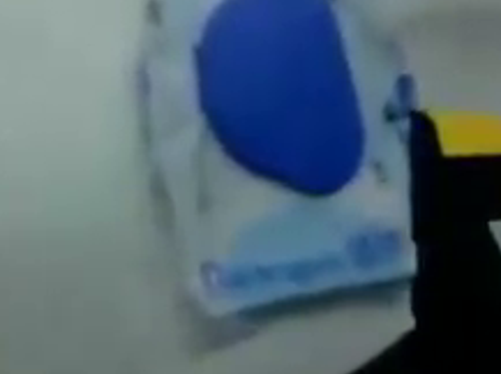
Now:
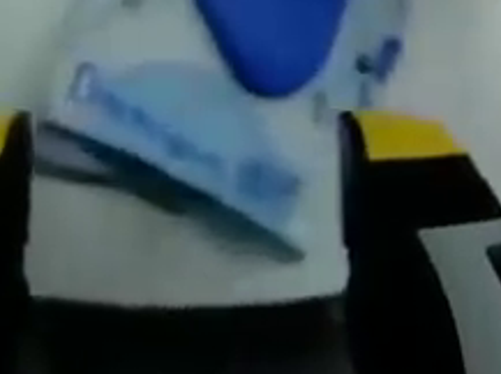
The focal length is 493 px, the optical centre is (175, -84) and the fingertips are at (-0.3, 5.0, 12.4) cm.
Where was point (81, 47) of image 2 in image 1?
[191, 254]
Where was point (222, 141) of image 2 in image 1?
[326, 243]
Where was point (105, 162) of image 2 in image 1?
[259, 318]
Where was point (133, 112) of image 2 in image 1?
[256, 273]
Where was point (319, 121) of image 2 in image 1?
[386, 181]
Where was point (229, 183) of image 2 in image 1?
[350, 267]
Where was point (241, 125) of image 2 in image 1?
[332, 223]
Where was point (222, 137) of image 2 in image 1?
[324, 240]
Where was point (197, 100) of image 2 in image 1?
[291, 230]
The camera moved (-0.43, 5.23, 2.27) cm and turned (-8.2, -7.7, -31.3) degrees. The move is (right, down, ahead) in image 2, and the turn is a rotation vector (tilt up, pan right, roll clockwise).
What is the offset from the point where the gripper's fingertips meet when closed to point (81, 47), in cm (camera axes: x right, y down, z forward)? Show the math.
Match in image 1: (191, 254)
Lens distortion: too large to triangulate
Depth by eye ≈ 14.3 cm
Right of the camera = (x - centre x) * depth / focal length = (81 - 175) * 14.3 / 493 = -2.7 cm
Down from the camera = (y - centre y) * depth / focal length = (47 - (-84)) * 14.3 / 493 = 3.8 cm
Offset = (right, down, depth) - fingertips = (-2.7, 3.8, 14.3) - (-0.3, 5.0, 12.4) = (-2.4, -1.2, 1.9) cm
Would closing now pinch that exact spot? no
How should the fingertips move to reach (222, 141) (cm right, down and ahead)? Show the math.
Match in image 1: (326, 243)
Lens distortion: too large to triangulate
Depth by eye ≈ 14.7 cm
Right of the camera ≈ 1.5 cm
Down from the camera ≈ 7.3 cm
Offset = (right, down, depth) - fingertips = (1.5, 7.3, 14.7) - (-0.3, 5.0, 12.4) = (1.8, 2.3, 2.3) cm
Would closing now pinch that exact spot? no
